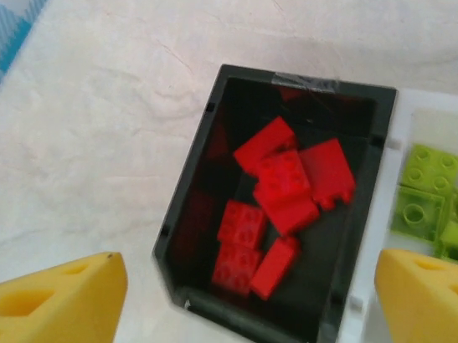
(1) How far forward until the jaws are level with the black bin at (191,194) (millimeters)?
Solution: 117 mm
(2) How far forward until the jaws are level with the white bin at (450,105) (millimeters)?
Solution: 104 mm
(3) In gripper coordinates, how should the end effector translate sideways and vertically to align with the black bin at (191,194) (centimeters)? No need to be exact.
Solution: 4 cm left, 6 cm down
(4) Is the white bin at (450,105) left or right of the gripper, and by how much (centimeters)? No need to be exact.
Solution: 11 cm right
